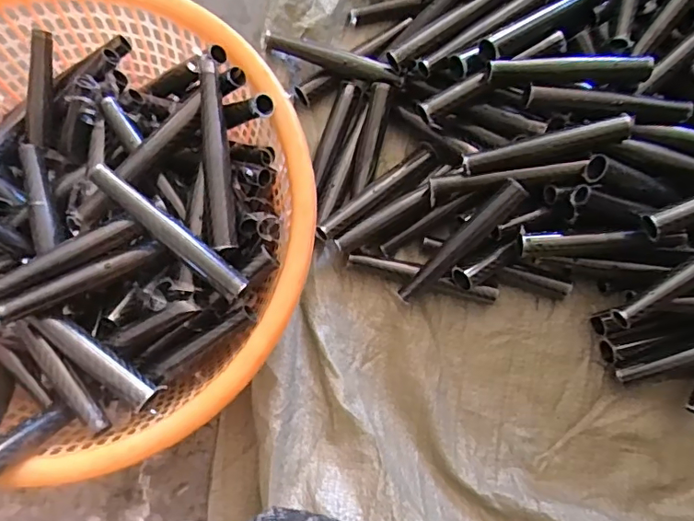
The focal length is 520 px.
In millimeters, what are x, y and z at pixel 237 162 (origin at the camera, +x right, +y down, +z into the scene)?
(-91, -82, 434)

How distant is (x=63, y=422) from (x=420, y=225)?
0.35 m

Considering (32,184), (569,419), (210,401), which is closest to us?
(210,401)

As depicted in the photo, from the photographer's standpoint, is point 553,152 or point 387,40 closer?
point 553,152

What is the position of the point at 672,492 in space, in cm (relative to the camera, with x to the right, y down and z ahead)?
(30.3, 21.6, 48.2)

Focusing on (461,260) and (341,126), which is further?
(341,126)

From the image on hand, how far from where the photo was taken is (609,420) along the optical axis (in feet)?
1.62

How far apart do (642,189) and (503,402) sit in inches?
9.34

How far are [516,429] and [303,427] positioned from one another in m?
0.20

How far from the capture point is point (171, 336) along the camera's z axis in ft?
1.43

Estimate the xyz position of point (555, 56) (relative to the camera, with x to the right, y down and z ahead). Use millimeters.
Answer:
(193, -188, 478)

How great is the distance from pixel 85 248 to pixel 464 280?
32.4cm

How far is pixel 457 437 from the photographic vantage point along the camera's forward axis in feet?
1.60

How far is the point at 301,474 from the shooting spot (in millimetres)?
447

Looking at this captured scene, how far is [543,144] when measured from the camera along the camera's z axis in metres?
0.47

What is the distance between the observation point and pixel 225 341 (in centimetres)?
41.9

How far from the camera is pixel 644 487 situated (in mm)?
487

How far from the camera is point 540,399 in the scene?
0.51 meters

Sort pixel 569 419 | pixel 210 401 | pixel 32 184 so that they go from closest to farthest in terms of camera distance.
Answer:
1. pixel 210 401
2. pixel 32 184
3. pixel 569 419

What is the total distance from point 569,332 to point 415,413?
174 millimetres

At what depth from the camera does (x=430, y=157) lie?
52.2cm

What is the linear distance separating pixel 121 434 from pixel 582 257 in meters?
0.43

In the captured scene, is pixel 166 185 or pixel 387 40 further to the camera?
pixel 387 40
